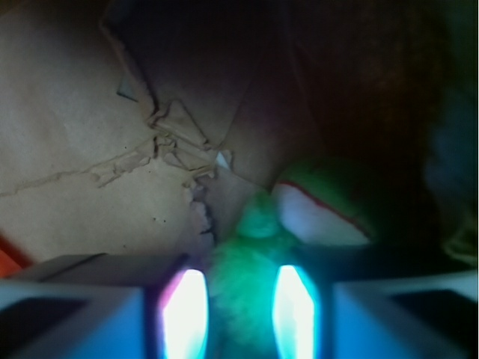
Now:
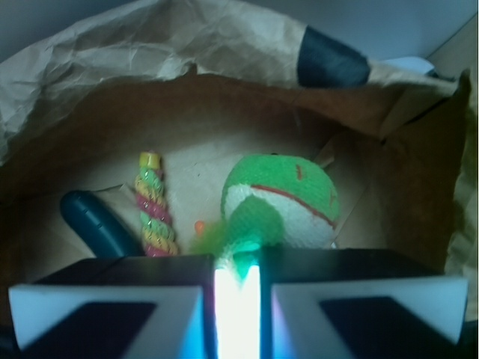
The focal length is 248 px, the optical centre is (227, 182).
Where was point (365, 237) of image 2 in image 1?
[292, 131]
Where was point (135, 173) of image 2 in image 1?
out of view
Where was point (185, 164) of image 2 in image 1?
out of view
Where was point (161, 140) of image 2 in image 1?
out of view
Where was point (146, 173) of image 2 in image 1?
out of view
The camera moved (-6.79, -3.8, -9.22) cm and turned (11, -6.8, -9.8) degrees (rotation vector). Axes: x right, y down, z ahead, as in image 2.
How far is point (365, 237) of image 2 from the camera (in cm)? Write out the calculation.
Same point in image 1: (292, 131)
Lens distortion: small
With the camera's turn undone = (292, 131) rotated by (-11, 6.8, 9.8) degrees = (327, 193)
Shift in y = 193 - 237 = -44 px
Pixels from centre = 193 - 182 = 11 px
Depth = (focal length × move down - pixels from centre × move ahead) / shift = (248 × (-3.8) - 11 × (-9.22)) / (-44) = (-942.4 - (-101.42)) / (-44) = -840.98 / (-44) = 19.1 cm
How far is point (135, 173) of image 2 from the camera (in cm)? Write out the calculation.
Same point in image 1: out of view, so can't triangulate
Depth by eye ≈ 18.0 cm
